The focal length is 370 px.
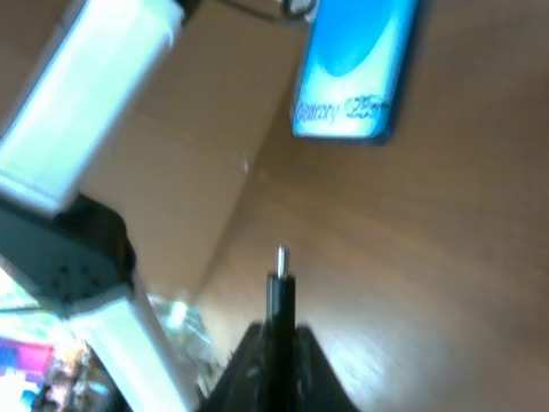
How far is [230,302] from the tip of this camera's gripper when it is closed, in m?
0.722

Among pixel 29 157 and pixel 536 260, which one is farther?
pixel 536 260

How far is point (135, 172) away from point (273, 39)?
485mm

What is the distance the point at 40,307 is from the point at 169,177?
0.684m

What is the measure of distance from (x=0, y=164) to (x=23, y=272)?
8.0cm

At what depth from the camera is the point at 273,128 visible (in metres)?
0.929

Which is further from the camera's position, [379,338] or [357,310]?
[357,310]

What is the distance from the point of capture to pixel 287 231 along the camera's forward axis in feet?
2.235

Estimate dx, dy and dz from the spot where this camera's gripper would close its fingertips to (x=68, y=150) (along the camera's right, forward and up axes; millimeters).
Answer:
(-151, 175, 74)

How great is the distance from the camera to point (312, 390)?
0.199 ft

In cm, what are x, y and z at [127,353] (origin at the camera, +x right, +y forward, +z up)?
(-13.3, 34.2, -13.4)

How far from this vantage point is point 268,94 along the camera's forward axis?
3.203ft

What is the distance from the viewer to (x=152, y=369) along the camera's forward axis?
0.358 meters

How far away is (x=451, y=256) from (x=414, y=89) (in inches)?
10.00

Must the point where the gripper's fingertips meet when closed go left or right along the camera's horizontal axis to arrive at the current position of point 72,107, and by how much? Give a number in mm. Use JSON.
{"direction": "left", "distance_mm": 143}

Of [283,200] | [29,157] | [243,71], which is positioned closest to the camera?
[29,157]

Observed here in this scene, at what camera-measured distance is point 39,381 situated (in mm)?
2083

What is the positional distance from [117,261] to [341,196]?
1.194 ft

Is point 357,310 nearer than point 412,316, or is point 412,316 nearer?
point 412,316

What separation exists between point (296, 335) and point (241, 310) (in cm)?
67.8

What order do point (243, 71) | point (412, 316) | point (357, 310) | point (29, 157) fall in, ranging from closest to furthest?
point (29, 157)
point (412, 316)
point (357, 310)
point (243, 71)

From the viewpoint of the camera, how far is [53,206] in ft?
0.912

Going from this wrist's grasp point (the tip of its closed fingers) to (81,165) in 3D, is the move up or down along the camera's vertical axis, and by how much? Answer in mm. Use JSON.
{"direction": "up", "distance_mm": 64}

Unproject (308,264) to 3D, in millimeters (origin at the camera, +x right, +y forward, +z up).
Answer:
(54, 588, -93)

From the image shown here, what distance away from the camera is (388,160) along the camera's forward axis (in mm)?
505

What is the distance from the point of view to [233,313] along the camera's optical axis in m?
0.761

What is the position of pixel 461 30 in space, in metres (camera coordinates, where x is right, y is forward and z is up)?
(0.242, 0.467, 0.227)
